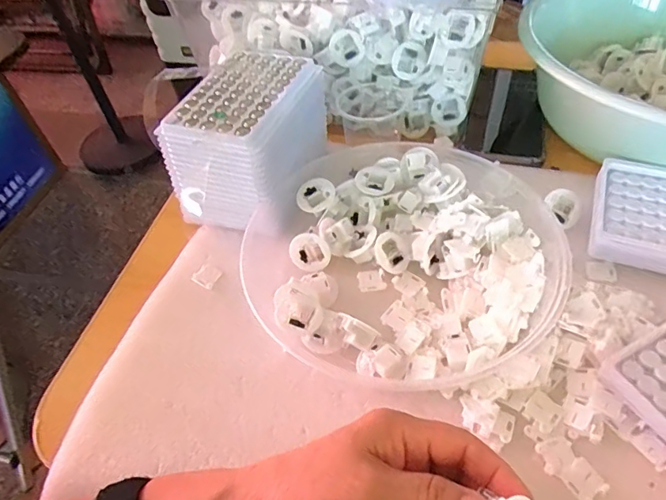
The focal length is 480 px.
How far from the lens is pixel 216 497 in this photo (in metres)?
0.238

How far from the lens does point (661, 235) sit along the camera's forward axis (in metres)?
0.350

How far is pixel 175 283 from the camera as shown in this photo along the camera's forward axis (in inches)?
14.89

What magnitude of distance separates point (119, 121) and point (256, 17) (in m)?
1.234

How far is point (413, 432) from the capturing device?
24.3 centimetres

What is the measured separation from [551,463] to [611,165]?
254 mm

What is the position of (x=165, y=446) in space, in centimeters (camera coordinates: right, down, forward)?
(-10.6, 12.4, 30.2)

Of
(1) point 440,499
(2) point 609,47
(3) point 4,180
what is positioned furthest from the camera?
(3) point 4,180

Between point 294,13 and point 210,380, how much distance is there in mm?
346

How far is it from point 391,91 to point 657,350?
0.308 metres

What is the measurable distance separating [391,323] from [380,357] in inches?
1.58

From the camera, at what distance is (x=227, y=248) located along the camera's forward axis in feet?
1.321

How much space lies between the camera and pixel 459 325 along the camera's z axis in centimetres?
33.2

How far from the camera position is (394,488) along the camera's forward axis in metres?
0.221

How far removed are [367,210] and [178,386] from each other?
0.199 m

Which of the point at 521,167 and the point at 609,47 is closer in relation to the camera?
the point at 521,167

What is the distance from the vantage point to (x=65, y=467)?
0.984ft

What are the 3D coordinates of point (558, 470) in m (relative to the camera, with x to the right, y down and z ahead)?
(0.130, 0.127, 0.277)

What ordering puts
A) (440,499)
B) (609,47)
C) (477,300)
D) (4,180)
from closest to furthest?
(440,499)
(477,300)
(609,47)
(4,180)

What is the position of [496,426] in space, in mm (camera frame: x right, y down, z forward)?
(99, 107, 291)

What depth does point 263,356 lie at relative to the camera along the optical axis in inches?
13.55

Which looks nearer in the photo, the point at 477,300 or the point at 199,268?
the point at 477,300

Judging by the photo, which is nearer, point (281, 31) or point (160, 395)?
point (160, 395)
